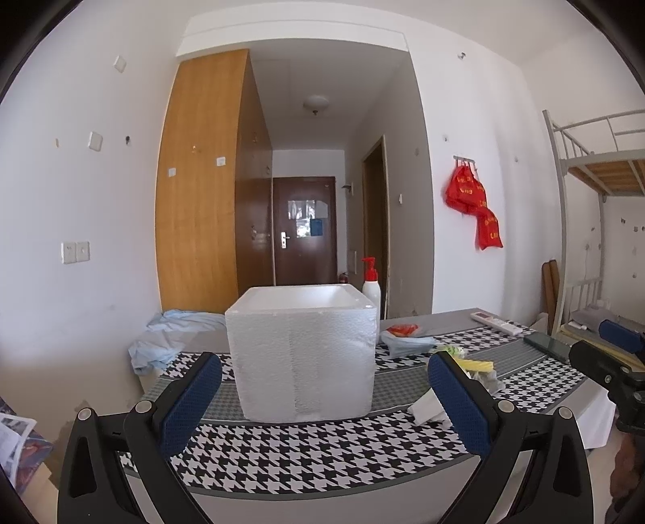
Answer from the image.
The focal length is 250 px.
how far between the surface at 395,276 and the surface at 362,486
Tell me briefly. The estimated distance from the surface at 362,486 to the surface at 395,276 is 2.08 m.
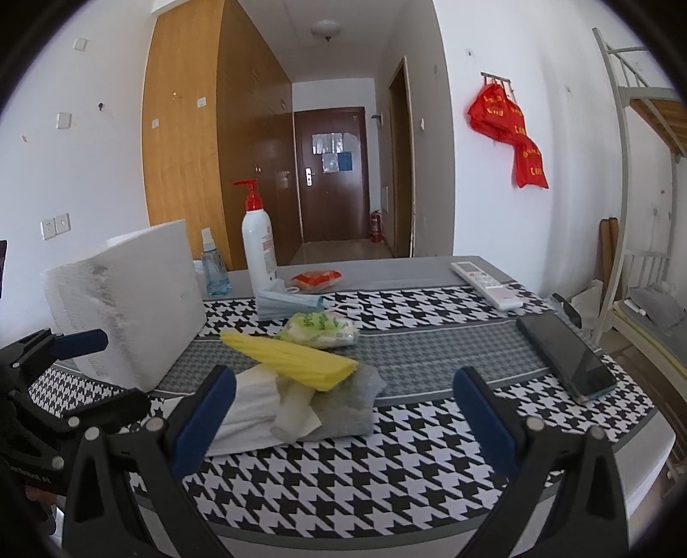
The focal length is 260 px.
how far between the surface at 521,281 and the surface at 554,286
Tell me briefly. The estimated distance from the surface at 554,286 to the surface at 521,281 is 0.34 m.
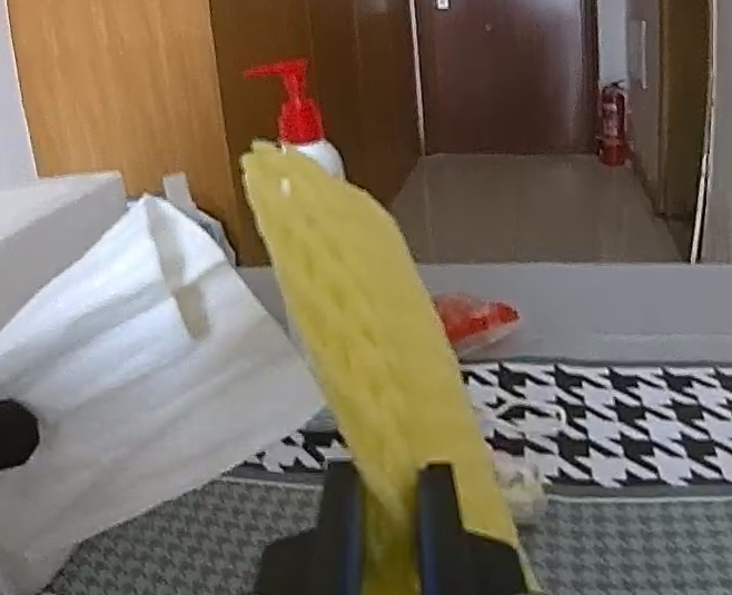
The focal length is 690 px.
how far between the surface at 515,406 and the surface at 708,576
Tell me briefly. The estimated distance from the surface at 708,576 to the surface at 515,406 is 0.16 m.
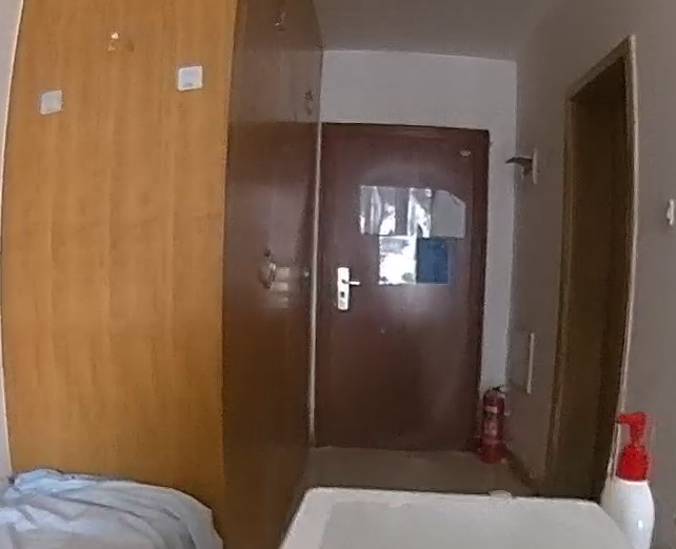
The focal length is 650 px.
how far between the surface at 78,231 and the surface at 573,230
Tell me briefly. The estimated distance from the surface at 573,230 to the surface at 78,231 is 2.14 m.
